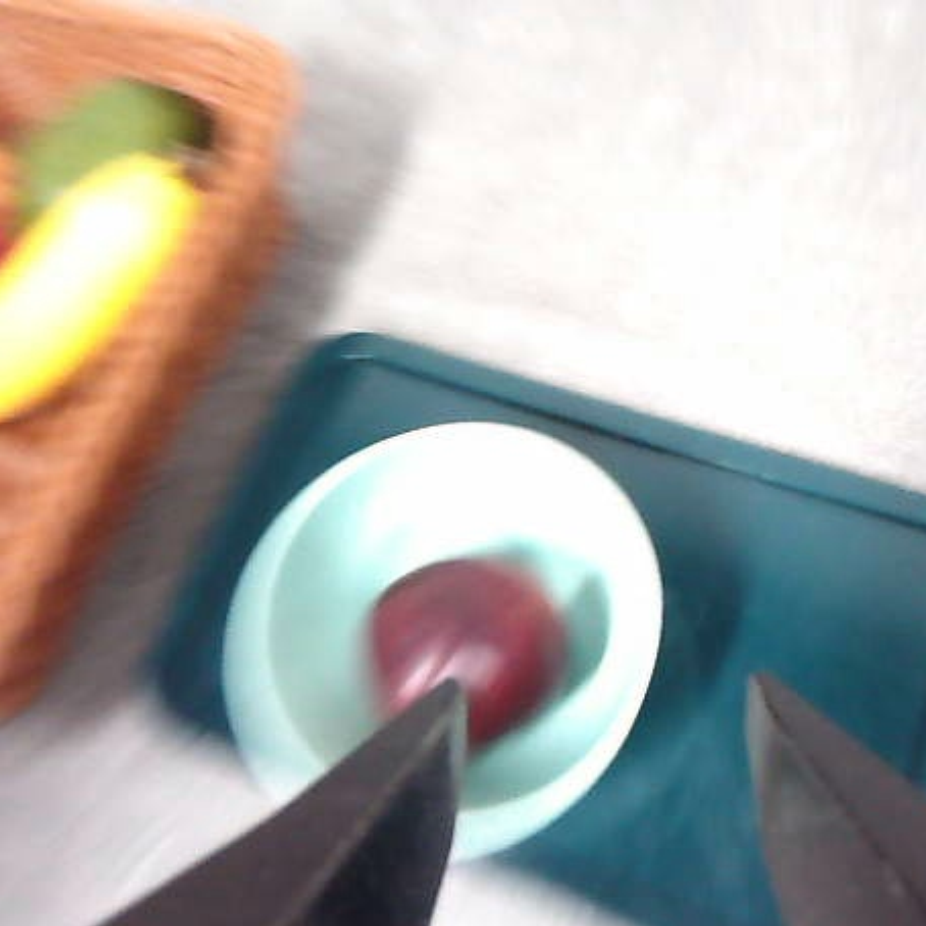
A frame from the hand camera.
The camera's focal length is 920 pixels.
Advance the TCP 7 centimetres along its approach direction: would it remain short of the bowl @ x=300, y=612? yes
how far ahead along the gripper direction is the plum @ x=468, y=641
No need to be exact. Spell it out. twelve centimetres
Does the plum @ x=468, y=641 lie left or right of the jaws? left
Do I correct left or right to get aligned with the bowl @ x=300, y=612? left
